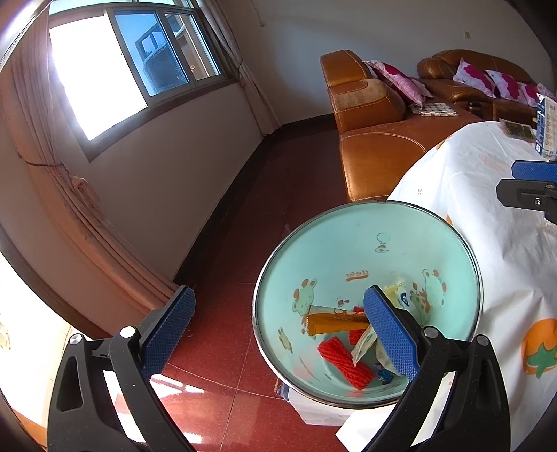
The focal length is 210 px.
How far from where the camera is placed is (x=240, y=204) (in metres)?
1.645

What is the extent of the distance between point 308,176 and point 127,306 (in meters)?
1.471

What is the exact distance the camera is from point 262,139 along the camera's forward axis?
232.2 cm

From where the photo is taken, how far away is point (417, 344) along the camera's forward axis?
0.058 m

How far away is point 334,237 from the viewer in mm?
272

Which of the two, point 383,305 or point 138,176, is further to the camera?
point 138,176

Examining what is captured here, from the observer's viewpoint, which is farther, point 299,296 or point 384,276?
point 384,276

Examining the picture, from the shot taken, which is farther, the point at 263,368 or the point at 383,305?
the point at 263,368

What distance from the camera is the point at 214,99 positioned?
1.529 m

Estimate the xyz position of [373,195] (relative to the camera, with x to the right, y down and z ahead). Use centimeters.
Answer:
(34.2, -11.9, 72.4)

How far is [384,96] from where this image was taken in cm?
88.7

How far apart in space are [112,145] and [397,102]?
1.522 m

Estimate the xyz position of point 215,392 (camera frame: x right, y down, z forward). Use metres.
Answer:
(-0.248, 0.641, 0.631)

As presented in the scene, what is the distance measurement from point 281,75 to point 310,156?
1.174 metres

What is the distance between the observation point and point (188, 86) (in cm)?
131.3

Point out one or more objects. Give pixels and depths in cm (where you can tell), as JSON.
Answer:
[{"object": "orange wrapper", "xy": [334, 322], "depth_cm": 28.6}, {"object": "red net sleeve", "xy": [345, 363]}, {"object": "mint-green bin", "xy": [352, 243], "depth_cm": 28.1}]

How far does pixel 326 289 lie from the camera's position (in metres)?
0.319

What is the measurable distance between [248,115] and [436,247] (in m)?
2.314
